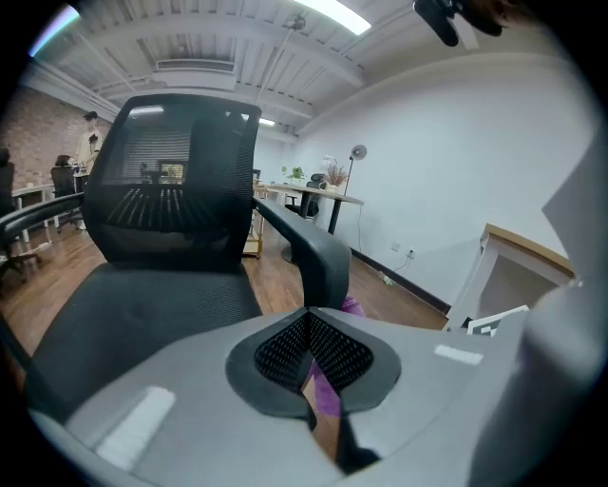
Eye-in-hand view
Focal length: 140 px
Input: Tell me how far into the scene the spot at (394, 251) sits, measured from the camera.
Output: 5 feet
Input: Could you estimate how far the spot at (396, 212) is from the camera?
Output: 5 feet
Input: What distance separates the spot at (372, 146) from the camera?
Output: 6 feet
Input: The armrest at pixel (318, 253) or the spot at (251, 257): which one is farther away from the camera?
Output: the spot at (251, 257)
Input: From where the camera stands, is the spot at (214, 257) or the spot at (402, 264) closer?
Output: the spot at (214, 257)
